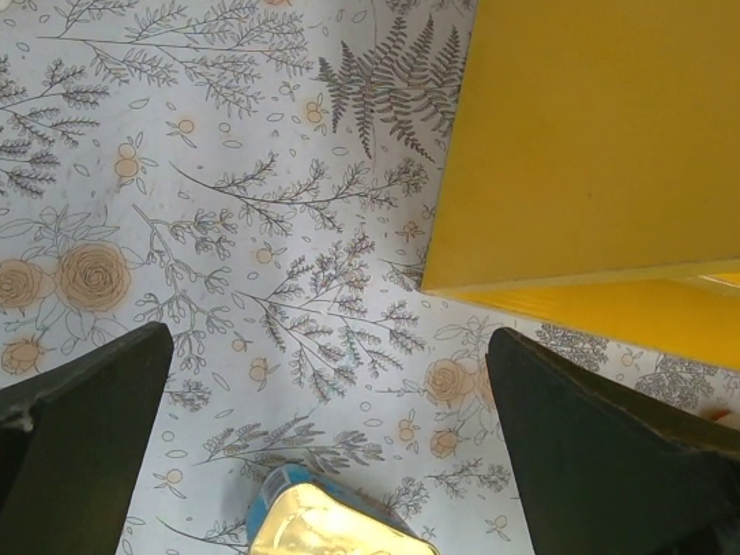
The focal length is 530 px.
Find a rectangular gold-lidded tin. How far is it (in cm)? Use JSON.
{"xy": [322, 537], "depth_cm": 26.4}
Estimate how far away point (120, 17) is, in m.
0.309
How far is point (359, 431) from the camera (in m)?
0.323
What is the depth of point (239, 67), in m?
0.323
